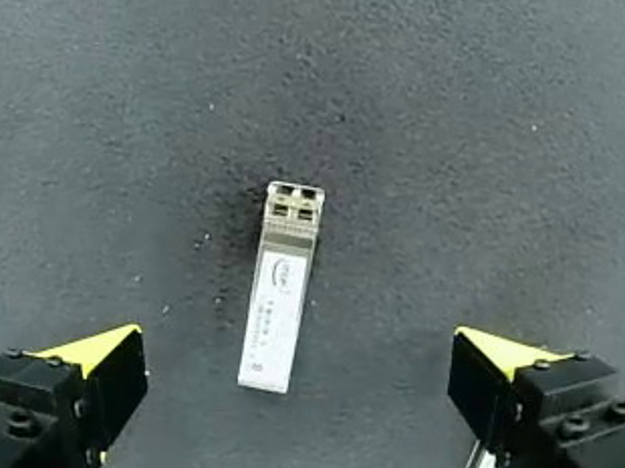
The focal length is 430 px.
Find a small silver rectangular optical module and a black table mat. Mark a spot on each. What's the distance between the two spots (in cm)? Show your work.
Small silver rectangular optical module: pixel (277, 291), depth ≈ 10.7 cm
Black table mat: pixel (480, 49), depth ≈ 11.4 cm
Difference across the image ≈ 9.0 cm
Depth difference = 11.4 - 10.7 = 0.7 cm
Total distance = √(difference across the image² + depth difference²) = √(9.0² + 0.7²) = 9.0 cm
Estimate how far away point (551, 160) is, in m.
0.112
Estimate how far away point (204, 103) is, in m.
0.117
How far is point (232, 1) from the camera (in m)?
0.118
